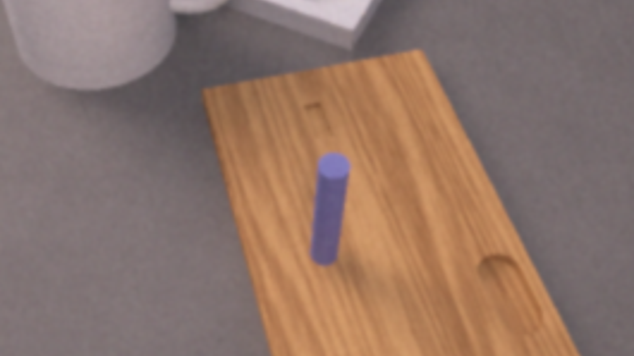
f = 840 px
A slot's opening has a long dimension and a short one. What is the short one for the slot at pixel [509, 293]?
19 mm
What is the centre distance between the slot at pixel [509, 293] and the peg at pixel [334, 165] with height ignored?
77 mm
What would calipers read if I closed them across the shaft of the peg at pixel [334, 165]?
12 mm
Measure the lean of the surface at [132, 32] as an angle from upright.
0°
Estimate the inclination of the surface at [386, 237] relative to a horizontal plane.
0°
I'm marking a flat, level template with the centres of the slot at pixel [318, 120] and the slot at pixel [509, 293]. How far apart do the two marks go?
117 mm
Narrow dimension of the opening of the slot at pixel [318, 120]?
8 mm
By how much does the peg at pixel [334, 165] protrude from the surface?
62 mm
